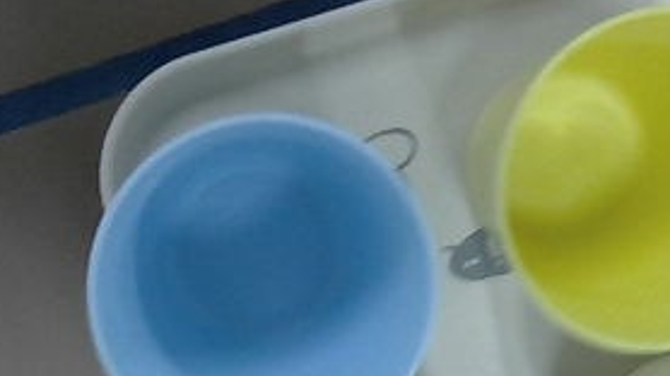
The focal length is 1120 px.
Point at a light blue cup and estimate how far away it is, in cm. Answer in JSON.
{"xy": [263, 259], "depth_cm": 31.7}
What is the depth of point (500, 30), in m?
0.316
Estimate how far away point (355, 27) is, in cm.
31.1
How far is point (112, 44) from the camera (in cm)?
30.6
